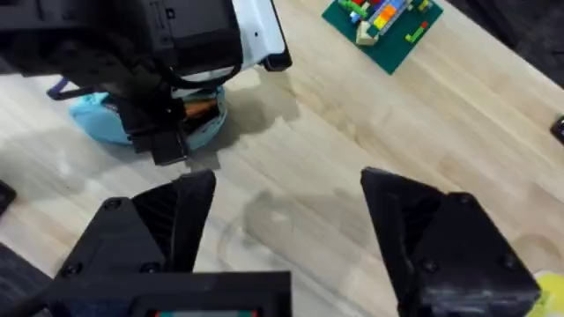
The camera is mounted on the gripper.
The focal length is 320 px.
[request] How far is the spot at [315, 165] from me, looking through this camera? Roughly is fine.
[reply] roughly 21 in
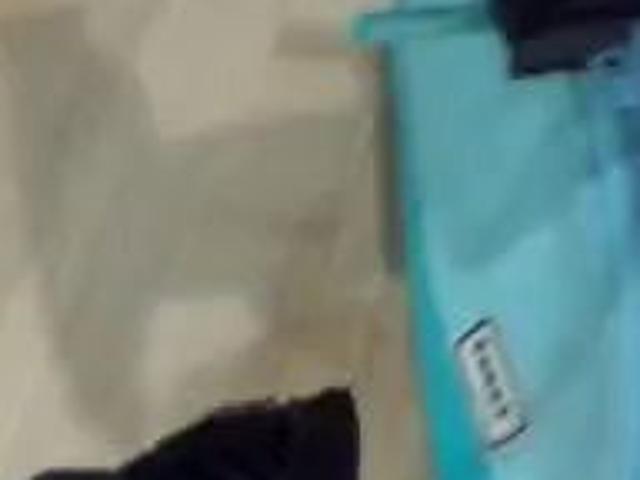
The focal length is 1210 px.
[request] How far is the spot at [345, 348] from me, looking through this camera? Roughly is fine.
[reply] roughly 15 in
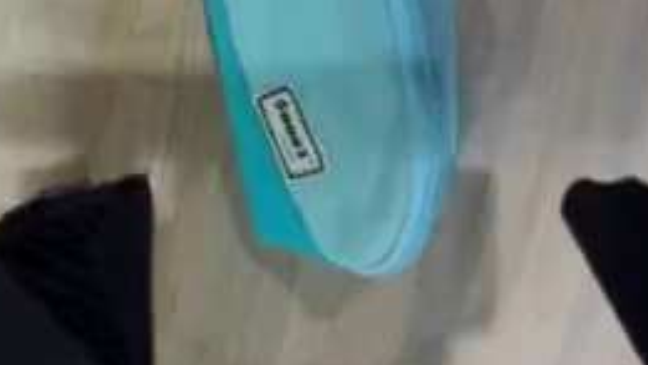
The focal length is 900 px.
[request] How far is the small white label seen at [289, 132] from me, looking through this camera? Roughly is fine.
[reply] roughly 13 in
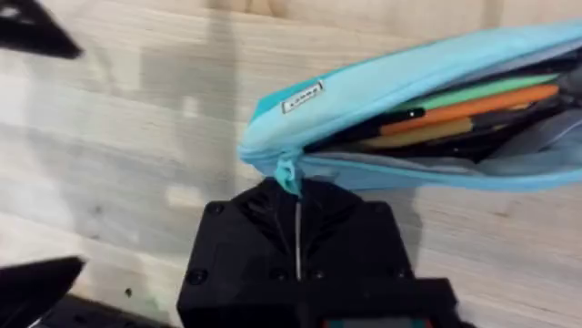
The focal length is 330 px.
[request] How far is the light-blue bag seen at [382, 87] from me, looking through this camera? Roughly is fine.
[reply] roughly 8 in
